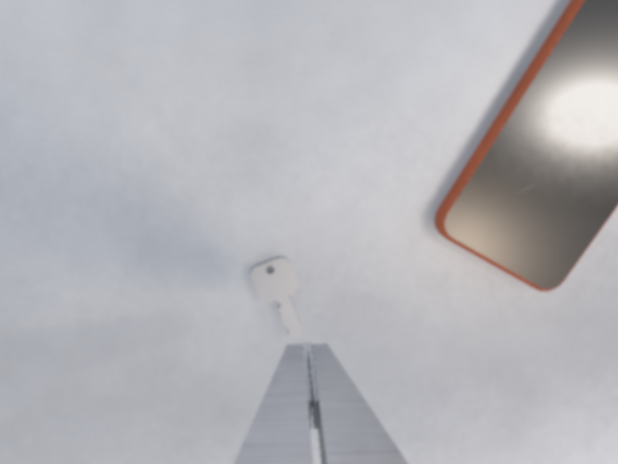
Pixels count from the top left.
What lateral offset do the fingertips have to make up to be aligned with the phone at (593, 104)? Answer: Measured sideways from the fingers, the position of the phone at (593, 104) is 0.126 m right.
Compute the distance along the gripper's forward axis from the finger tips to the phone at (593, 104). Answer: The fingertips would draw even with the phone at (593, 104) after a forward move of 0.058 m.
Seen from my wrist camera, is the phone at (593, 104) above or below my line, and how far? Answer: Relative to where the jaws point in the wrist view, the phone at (593, 104) is 0.088 m up.
